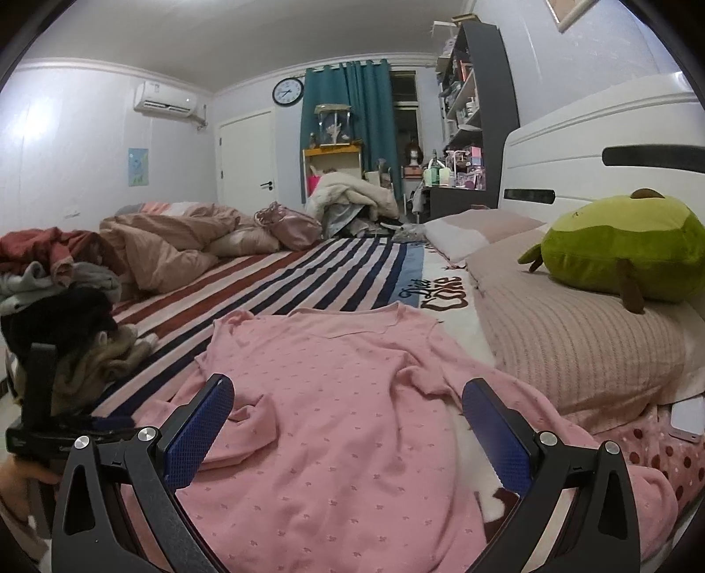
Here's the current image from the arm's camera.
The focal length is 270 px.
(1) Would you say the spot at pixel (206,204) lies more than 8 feet from where the camera is? Return a boolean.
Solution: false
(2) i need the depth for the spot at pixel (382,169)
Solution: roughly 8.7 feet
(3) Distance between the spot at pixel (397,184) and the spot at pixel (152,204) please
Solution: roughly 7.9 feet
(4) What is the depth value of the spot at pixel (152,204)?
Solution: roughly 3.5 feet
(5) Depth of the spot at pixel (271,72) from the viewer?
Solution: roughly 8.2 feet
